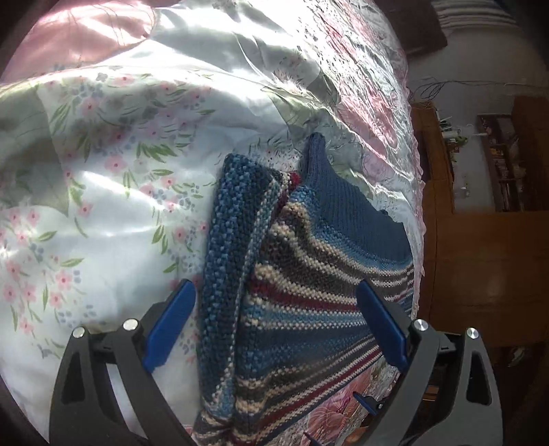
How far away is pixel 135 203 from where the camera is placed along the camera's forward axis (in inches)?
3.28

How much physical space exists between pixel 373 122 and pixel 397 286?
326mm

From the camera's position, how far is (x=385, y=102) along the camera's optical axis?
461mm

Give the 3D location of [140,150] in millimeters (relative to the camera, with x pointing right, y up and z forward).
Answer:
(-65, 36, 81)

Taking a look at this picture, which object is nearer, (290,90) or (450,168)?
(290,90)

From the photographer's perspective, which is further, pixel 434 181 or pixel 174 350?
pixel 434 181

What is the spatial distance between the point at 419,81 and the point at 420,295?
6.287 ft

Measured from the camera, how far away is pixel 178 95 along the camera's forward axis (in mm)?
84

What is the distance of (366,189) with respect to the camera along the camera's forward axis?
31.0 centimetres

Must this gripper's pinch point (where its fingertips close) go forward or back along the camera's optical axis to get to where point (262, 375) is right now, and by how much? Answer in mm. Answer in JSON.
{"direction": "back", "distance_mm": 26}

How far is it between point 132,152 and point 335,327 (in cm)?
20.3

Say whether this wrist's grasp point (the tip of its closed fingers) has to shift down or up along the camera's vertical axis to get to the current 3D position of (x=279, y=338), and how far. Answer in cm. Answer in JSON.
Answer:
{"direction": "down", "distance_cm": 4.2}

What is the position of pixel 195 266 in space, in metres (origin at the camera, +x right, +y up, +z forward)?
(-0.044, -0.022, 0.108)

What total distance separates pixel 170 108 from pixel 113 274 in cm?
8.4

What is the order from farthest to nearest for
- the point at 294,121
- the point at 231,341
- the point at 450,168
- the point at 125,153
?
the point at 450,168, the point at 294,121, the point at 231,341, the point at 125,153

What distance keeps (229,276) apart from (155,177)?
0.218ft

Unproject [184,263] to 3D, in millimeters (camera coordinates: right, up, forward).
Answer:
(-48, -20, 103)

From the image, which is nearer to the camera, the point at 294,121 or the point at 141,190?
the point at 141,190

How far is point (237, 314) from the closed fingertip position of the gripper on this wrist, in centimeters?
3.2

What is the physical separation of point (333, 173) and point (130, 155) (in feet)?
0.631

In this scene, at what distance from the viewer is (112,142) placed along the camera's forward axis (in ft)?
0.219

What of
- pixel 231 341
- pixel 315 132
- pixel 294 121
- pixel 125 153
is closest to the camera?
pixel 125 153

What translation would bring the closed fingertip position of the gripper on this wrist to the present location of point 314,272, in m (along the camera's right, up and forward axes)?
(0.032, -0.003, 0.039)

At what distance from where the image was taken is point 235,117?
0.117 meters

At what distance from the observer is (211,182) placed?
0.121 m

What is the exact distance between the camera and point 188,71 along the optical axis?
0.284 feet

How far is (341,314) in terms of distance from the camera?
18.5 centimetres
